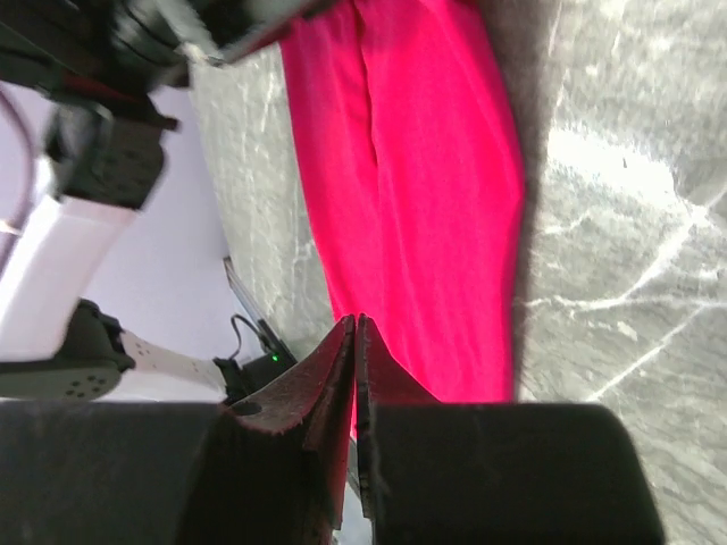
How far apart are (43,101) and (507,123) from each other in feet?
2.329

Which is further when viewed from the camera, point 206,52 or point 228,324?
point 228,324

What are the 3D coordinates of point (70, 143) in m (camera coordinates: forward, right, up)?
(0.290, -0.198, 0.083)

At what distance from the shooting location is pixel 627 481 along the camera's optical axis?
0.102 feet

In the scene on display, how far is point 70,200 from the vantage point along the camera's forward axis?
303 mm

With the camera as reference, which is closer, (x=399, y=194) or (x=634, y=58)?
(x=634, y=58)

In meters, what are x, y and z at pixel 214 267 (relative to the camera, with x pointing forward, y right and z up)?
(0.918, -0.326, 0.006)

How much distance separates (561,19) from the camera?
0.511 feet

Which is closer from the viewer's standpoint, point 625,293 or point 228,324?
point 625,293

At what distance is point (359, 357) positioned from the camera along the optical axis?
107 mm

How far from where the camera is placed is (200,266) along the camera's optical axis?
0.899 meters

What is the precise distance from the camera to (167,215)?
2.647ft

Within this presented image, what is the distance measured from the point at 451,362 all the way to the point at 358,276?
0.116 meters

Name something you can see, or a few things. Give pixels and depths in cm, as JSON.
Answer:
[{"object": "shirt", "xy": [420, 193], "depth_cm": 25.1}]

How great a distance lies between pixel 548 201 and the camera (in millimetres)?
189

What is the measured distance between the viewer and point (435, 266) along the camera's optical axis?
0.264 meters

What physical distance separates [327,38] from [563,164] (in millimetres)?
172

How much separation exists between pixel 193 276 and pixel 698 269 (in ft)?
2.916
